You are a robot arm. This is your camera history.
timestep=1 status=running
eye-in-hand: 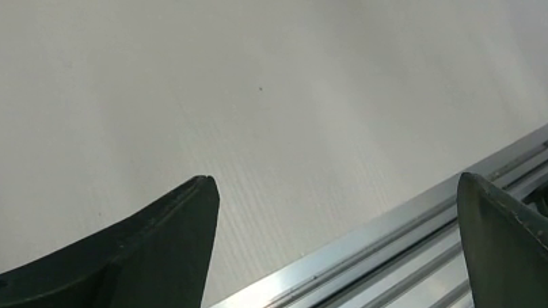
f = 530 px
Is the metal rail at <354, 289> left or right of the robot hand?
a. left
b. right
b. right
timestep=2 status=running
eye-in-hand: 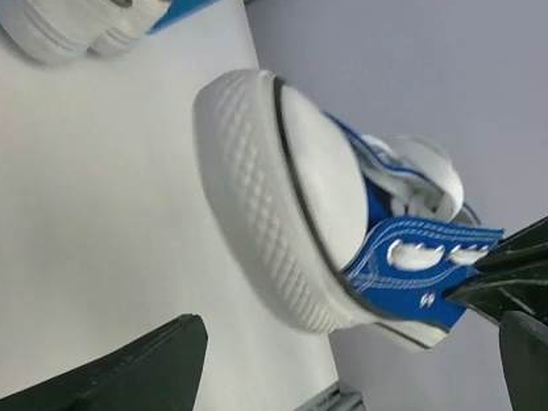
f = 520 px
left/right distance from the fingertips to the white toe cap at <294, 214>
17mm to the left
